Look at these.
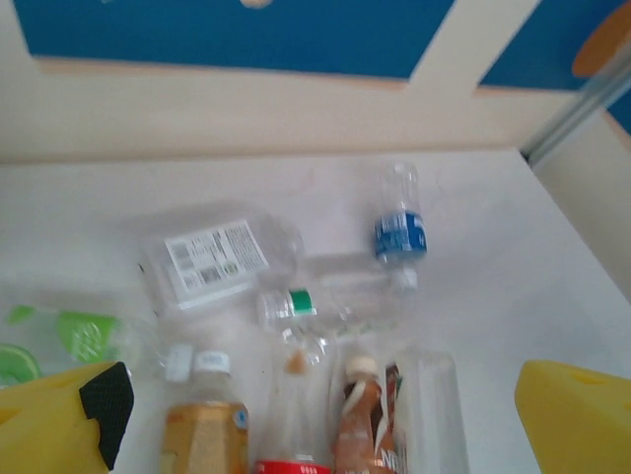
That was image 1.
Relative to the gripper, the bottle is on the left.
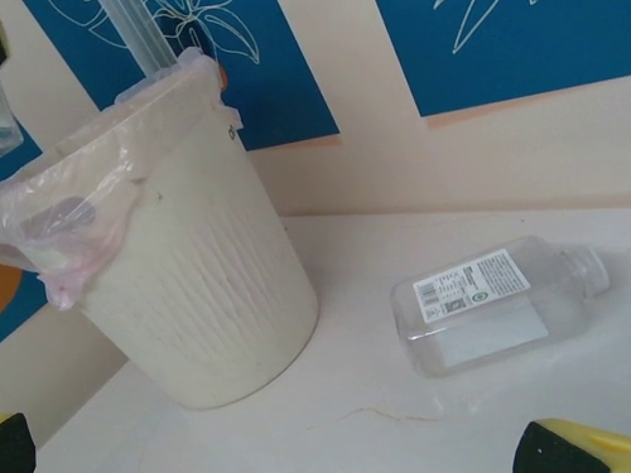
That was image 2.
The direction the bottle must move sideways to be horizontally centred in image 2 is left.
